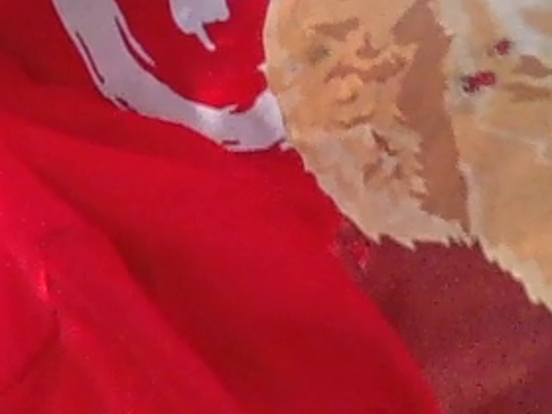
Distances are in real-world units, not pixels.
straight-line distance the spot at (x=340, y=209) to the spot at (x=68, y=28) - 5 cm
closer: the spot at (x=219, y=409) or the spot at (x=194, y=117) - the spot at (x=219, y=409)
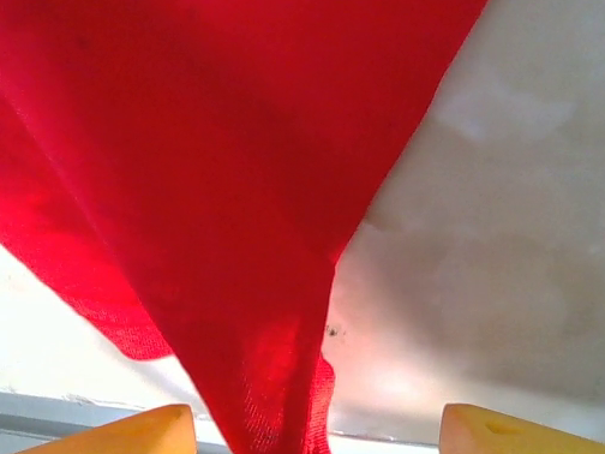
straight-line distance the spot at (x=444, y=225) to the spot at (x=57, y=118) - 8 cm
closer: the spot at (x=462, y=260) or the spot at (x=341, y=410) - the spot at (x=462, y=260)
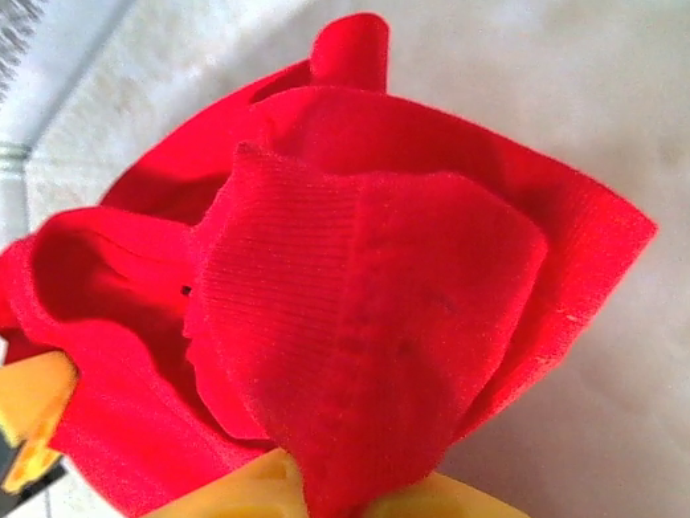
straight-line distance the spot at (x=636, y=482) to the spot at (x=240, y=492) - 12 cm
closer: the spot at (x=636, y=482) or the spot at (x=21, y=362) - the spot at (x=636, y=482)
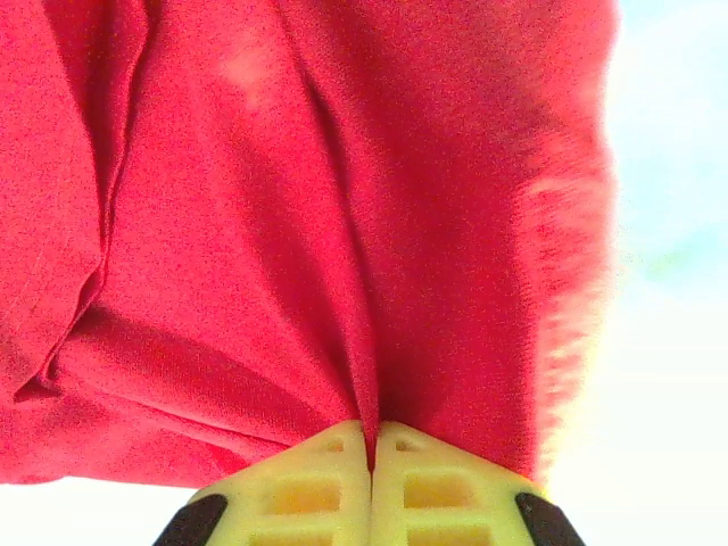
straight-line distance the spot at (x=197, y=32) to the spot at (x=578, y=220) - 8 cm
